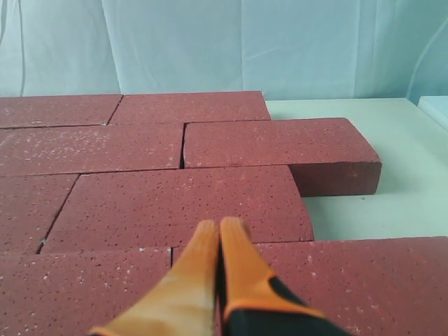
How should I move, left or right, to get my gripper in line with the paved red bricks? left
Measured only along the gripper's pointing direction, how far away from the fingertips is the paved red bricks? 0.209 m
